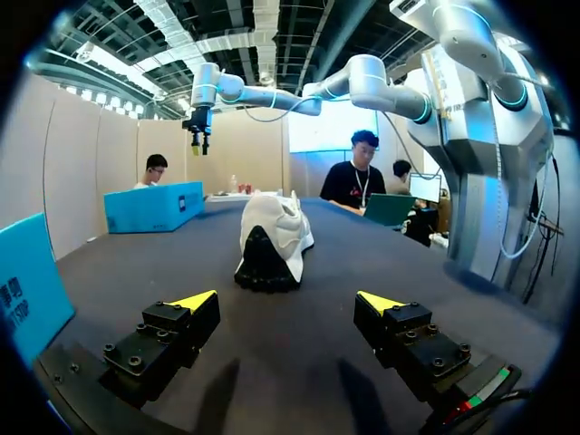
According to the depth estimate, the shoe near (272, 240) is 0.23 m from the camera.
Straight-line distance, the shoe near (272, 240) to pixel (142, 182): 1.97 m.
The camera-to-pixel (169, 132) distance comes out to 2.19 m.
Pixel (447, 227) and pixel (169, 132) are 4.26 m apart.
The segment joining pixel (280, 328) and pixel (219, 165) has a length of 2.66 m.
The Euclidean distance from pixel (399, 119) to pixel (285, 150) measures 1.75 m.
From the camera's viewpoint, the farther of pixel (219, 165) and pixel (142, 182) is pixel (219, 165).
